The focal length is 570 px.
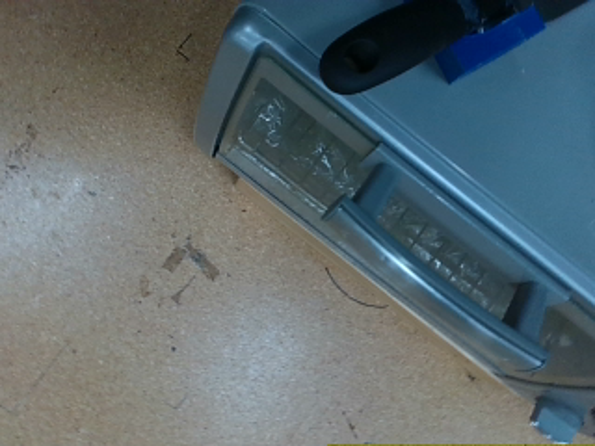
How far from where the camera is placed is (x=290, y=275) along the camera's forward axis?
1.709ft

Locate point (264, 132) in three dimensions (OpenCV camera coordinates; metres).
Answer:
(-0.026, -0.056, 0.363)

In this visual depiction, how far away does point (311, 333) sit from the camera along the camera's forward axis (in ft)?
1.712

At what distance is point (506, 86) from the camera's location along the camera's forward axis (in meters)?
0.298

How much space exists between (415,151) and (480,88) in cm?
4.8

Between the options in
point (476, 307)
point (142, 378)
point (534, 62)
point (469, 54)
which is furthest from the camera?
point (142, 378)

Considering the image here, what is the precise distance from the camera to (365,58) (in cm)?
22.2

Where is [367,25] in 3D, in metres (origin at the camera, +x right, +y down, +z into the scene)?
(0.024, -0.077, 0.225)

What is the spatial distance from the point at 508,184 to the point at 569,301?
0.237 feet

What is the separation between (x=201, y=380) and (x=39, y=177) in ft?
0.729

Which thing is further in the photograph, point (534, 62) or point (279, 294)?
point (279, 294)

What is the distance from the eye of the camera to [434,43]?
0.232m

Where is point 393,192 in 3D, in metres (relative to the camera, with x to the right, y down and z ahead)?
(0.047, -0.015, 0.305)

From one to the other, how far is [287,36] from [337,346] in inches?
12.74

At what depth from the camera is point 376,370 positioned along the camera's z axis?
0.531 meters

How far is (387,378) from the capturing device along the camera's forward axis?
53.3cm

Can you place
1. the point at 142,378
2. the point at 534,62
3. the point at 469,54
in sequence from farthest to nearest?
the point at 142,378 > the point at 534,62 > the point at 469,54

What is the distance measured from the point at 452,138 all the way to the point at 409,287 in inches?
3.11

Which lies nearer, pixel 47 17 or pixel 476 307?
pixel 476 307

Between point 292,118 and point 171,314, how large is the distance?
0.816 ft

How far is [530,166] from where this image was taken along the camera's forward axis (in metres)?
0.297

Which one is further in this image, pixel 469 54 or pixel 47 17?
pixel 47 17

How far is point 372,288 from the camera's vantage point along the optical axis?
535 mm
